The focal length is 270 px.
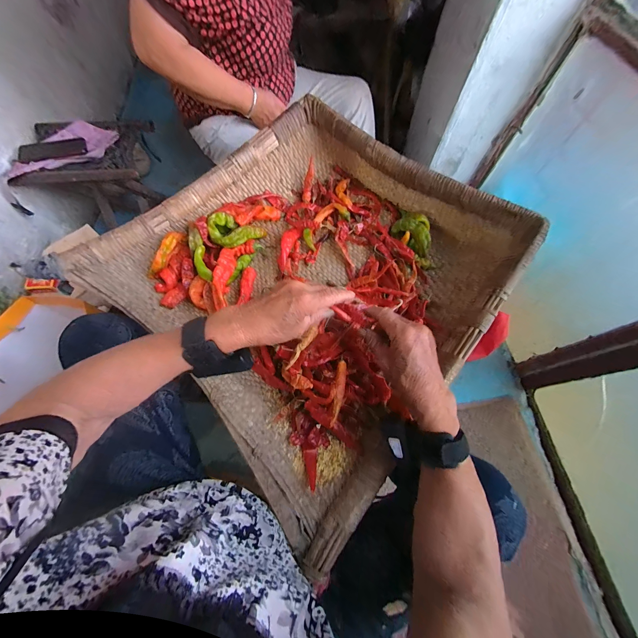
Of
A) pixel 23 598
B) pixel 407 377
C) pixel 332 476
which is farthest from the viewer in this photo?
pixel 332 476

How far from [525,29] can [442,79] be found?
0.745 feet

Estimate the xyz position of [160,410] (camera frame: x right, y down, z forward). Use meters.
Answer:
(-0.259, 0.149, 0.441)

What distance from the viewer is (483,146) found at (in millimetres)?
860

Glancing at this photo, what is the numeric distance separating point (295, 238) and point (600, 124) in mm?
722

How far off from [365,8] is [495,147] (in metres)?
0.698

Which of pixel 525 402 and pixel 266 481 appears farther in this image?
pixel 525 402

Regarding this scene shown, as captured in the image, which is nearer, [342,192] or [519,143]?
[342,192]

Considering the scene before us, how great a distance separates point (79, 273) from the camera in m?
0.495

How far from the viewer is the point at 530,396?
0.800 meters

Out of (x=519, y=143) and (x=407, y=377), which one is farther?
(x=519, y=143)

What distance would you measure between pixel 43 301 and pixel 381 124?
1.305m

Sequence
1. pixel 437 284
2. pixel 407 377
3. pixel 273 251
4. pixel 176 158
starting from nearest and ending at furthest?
pixel 407 377 < pixel 437 284 < pixel 273 251 < pixel 176 158

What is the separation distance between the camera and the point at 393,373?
12.46 inches

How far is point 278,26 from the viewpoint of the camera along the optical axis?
2.024 ft

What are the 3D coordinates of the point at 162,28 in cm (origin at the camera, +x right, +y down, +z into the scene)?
(-29.2, -54.1, 50.2)

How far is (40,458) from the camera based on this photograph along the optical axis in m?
0.209

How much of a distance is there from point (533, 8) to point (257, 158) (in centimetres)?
65.4

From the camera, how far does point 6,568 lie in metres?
0.168

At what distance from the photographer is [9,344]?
0.610m

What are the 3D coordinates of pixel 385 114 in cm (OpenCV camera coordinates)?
(27.3, -84.5, 111.2)

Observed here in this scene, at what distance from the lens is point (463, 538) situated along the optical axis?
10.42 inches

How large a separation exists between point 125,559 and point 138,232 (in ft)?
1.656
